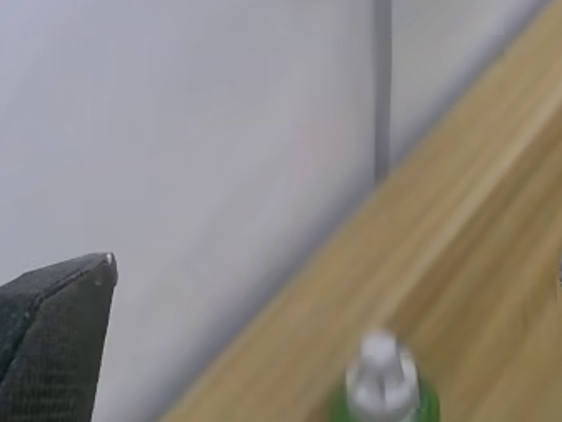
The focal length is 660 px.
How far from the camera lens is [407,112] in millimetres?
384

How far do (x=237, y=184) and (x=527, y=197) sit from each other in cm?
15.6

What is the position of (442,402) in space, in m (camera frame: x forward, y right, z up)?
(0.279, 0.070, -0.082)

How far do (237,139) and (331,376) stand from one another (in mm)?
115

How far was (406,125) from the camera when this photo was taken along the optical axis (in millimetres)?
388

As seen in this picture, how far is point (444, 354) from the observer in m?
0.294

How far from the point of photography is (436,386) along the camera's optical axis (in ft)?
0.936

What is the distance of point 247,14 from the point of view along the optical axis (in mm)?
254

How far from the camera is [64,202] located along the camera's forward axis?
230 millimetres

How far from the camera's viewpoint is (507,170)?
356mm

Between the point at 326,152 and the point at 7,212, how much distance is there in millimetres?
171

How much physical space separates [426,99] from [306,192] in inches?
4.25

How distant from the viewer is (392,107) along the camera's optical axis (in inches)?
14.55

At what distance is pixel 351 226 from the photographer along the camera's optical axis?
1.152 ft

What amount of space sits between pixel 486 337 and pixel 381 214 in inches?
3.50

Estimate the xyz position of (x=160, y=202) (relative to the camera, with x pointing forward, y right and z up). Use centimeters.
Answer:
(26.6, -4.8, 0.3)

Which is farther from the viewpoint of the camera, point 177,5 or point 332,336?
point 332,336

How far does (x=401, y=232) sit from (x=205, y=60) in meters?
0.147

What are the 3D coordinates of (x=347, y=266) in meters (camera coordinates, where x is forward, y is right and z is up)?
(0.335, 0.034, -0.028)

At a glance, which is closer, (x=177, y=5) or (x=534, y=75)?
(x=177, y=5)

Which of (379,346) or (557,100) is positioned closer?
(379,346)
